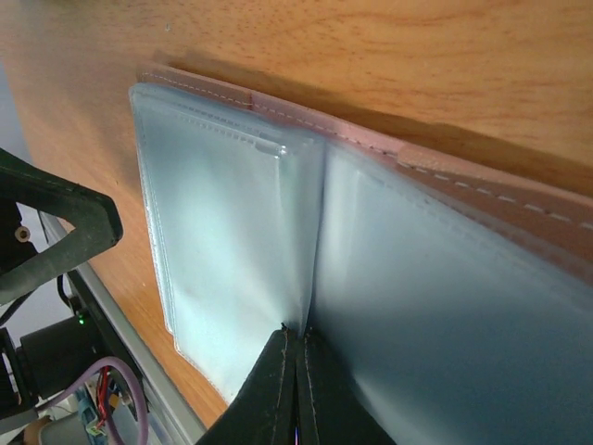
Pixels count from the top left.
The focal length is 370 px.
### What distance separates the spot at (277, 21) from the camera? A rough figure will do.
7 centimetres

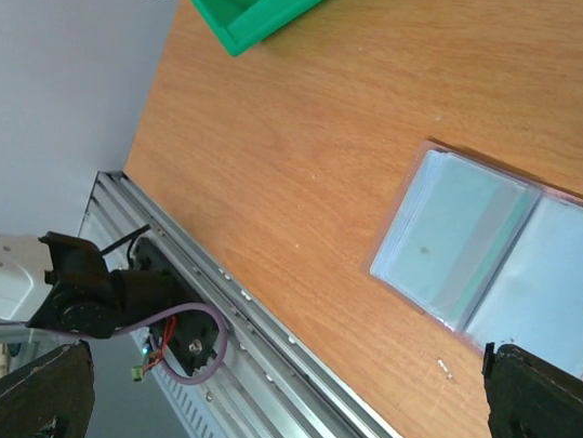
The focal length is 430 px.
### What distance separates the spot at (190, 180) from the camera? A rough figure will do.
50 centimetres

